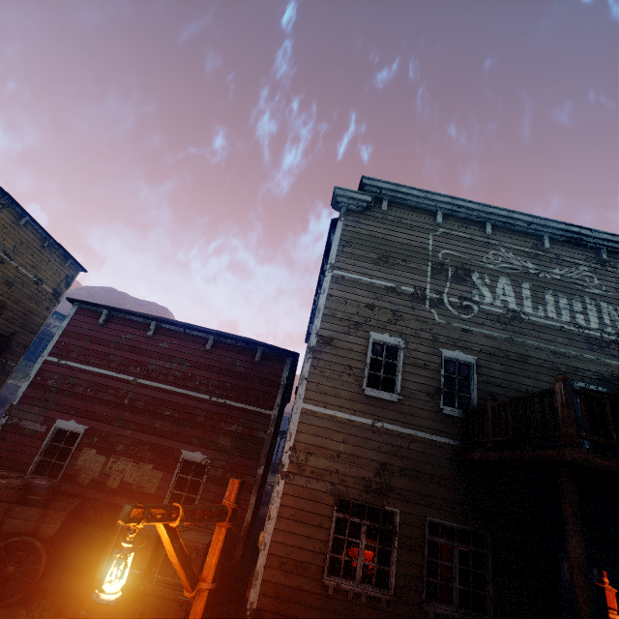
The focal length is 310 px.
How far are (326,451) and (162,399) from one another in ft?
19.5

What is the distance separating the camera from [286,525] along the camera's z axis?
647 cm

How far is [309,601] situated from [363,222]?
9672mm

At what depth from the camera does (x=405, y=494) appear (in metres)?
6.92

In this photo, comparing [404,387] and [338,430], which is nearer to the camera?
[338,430]

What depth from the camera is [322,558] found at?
20.6ft

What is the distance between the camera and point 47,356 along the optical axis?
10.3 m

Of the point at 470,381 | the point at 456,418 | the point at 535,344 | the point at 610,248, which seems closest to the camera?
the point at 456,418

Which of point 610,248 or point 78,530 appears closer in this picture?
point 78,530

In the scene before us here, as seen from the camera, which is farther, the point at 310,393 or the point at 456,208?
the point at 456,208

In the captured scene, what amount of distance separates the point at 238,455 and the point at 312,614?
4.49 m

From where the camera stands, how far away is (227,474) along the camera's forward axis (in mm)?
9312

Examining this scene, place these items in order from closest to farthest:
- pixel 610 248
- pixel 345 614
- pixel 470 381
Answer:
pixel 345 614, pixel 470 381, pixel 610 248

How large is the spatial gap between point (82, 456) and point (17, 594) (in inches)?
130

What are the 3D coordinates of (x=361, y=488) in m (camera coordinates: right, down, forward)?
(1.15, 3.99, 6.88)

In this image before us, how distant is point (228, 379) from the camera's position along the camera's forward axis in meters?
10.5

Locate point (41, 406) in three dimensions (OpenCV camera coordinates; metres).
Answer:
(-8.37, 3.03, 9.65)

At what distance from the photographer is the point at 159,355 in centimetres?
1067

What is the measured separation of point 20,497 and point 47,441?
2519 mm

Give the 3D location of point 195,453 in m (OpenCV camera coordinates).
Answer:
(-3.47, 4.39, 9.45)

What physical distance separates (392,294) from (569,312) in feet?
18.1

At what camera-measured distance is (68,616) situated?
20.6 feet

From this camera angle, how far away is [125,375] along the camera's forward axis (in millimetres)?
10273
